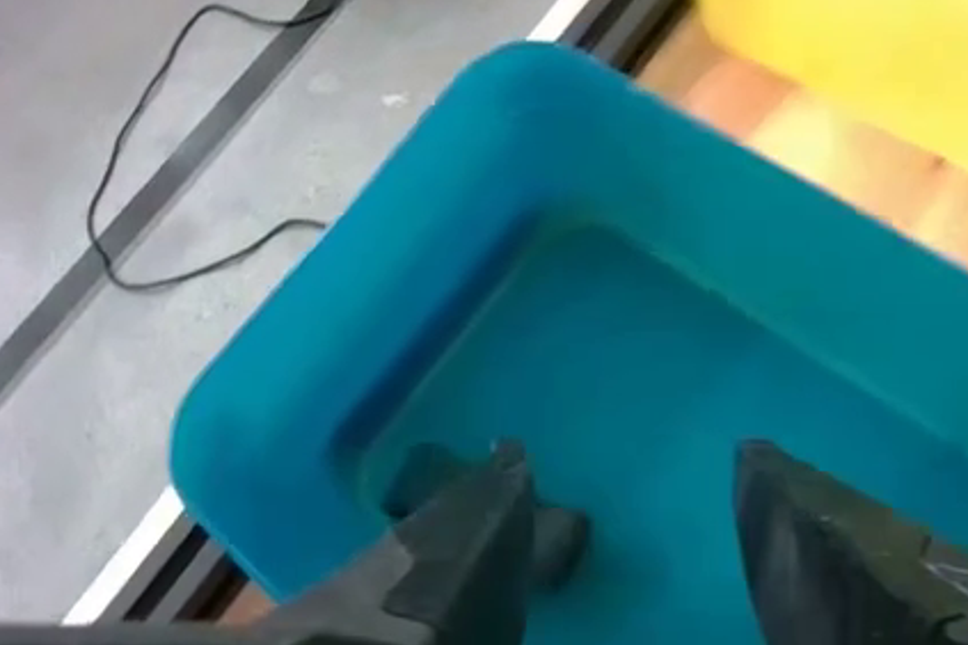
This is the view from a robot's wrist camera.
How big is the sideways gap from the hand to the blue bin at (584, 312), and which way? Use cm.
0.6 cm to the left, roughly.
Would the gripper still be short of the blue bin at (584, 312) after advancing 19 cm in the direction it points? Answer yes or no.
No
